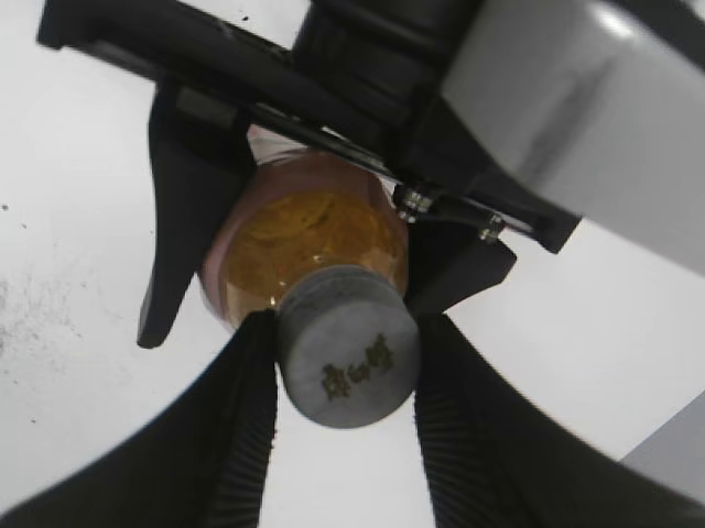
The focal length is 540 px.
Input: Is the surface at (480,425) at a shallower depth than the grey ribbed cap at (347,359)? Return a boolean.
Output: True
Input: Estimate depth: the surface at (628,86). [centimeters]
Output: About 6.1 cm.
Input: Estimate the camera's range to the surface at (158,288). [centimeters]
Output: About 14.2 cm.
Input: Is the surface at (50,492) at less than 5 cm from the camera? Return a boolean.
Output: False
Input: Range to the surface at (205,341) in centimeters?
Output: About 33.4 cm.
